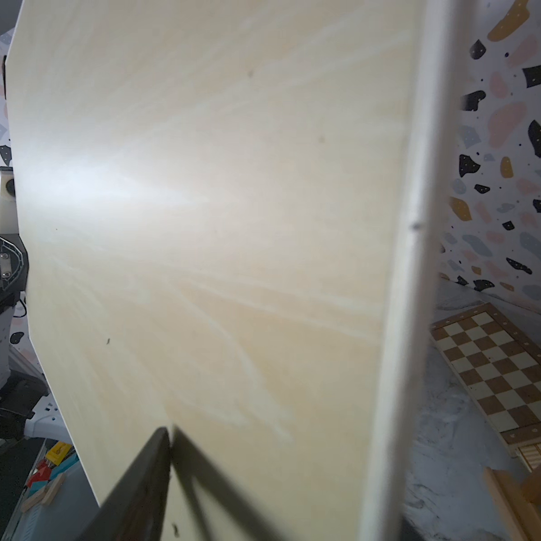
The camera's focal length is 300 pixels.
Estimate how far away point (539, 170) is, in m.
0.442
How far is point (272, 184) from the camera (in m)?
0.052
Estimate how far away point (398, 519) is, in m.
0.050
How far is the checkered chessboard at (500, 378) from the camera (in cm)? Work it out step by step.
Physical size ≈ 12.8 cm
Edges: (473, 399), (540, 349)
Apparent size = √((540 - 473)² + (399 - 349)²) = 84 px
Distance from the camera = focal length × physical size / apparent size = 300 × 12.8 / 84 = 45.7 cm
